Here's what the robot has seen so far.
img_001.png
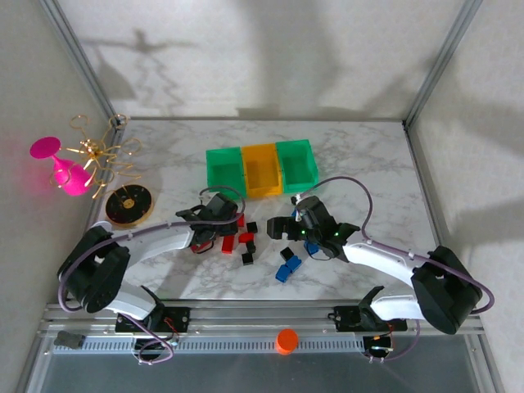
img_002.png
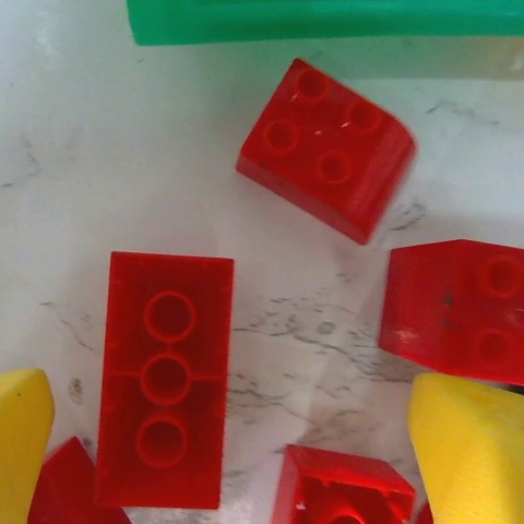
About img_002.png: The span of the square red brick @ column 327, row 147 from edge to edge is 1.8 inches.
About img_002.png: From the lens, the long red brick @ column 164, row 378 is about 4.0 inches away.
